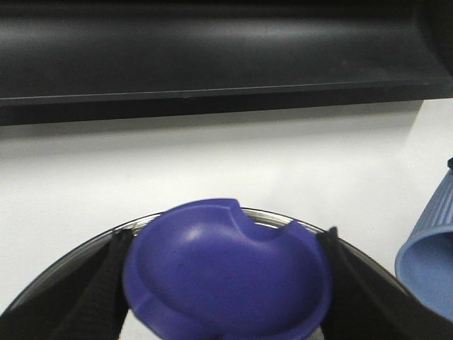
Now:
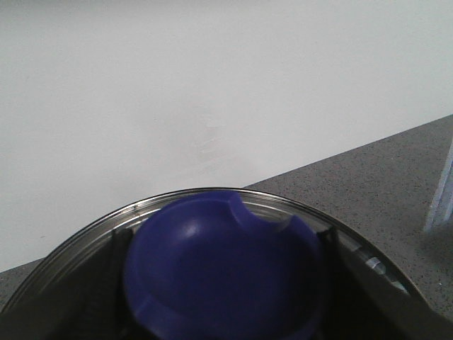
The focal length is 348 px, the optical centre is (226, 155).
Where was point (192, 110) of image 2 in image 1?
hidden
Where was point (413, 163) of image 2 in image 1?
out of view
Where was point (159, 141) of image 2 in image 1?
hidden
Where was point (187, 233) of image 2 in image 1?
moved
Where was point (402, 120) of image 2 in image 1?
out of view
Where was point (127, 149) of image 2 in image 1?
hidden
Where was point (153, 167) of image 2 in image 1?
hidden
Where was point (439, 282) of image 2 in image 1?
out of view
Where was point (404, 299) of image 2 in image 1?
on the gripper
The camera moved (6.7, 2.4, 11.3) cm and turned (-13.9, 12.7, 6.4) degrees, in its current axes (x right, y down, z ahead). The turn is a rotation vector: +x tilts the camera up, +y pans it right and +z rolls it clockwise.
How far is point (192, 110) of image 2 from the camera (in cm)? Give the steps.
Same point in image 1: hidden, so can't triangulate
Depth by eye ≈ 38.1 cm
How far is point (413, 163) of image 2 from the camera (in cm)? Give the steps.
Same point in image 1: out of view, so can't triangulate
Depth by eye ≈ 49.5 cm
